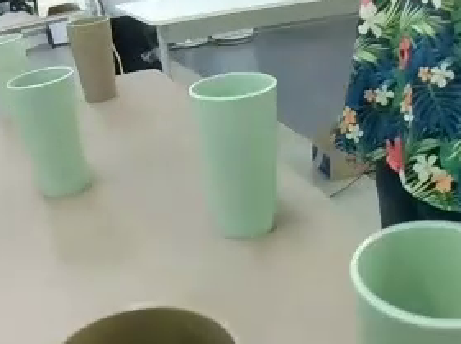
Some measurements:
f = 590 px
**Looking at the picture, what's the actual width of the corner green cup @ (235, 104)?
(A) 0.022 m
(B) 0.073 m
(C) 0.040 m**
B

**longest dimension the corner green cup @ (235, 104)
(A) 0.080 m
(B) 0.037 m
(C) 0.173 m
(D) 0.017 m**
C

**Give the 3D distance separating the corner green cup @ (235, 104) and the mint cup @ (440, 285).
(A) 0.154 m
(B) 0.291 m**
B

